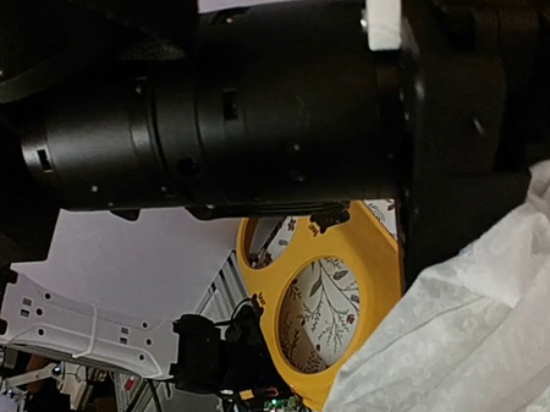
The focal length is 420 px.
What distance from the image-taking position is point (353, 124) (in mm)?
90

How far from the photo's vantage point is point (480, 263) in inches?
3.16

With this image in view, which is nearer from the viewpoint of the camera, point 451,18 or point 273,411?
point 451,18

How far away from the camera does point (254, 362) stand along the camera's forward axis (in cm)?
49.7

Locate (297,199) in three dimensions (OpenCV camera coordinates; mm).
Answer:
(6, -2, 108)

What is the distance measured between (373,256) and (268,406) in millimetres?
225

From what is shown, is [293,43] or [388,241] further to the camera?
[388,241]

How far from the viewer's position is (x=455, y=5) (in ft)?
0.23

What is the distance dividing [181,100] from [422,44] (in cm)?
5.6

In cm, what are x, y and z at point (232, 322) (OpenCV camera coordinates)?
(-6.3, 16.7, 58.9)

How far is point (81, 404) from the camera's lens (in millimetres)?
1174

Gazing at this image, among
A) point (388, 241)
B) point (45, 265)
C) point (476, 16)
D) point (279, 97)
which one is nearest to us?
point (476, 16)

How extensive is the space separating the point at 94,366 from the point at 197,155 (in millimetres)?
382

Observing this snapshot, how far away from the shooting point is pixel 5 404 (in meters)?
2.95

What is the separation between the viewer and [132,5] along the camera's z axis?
0.243 ft

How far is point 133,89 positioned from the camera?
99 mm

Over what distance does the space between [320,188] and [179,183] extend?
3.6 centimetres

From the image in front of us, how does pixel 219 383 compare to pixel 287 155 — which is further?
pixel 219 383

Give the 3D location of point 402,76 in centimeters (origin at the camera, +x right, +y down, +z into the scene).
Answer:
(2.6, -2.7, 8.0)

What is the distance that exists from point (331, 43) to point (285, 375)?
0.41 meters

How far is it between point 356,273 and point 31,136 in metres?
0.34

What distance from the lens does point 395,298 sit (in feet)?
1.24

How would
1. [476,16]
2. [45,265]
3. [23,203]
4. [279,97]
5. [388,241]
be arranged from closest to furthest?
[476,16]
[279,97]
[23,203]
[388,241]
[45,265]
